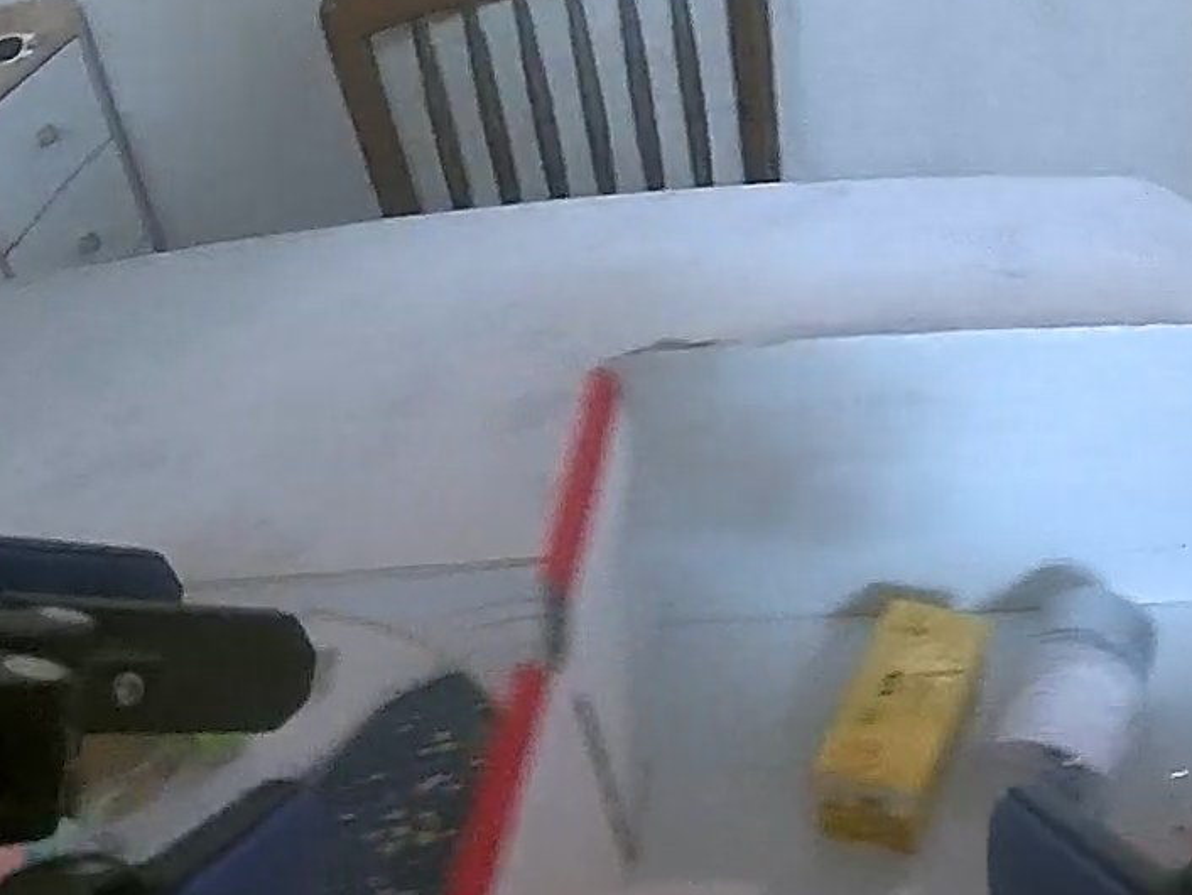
- required jaw opening for the yellow carton near 880,760 (cm): 3.4
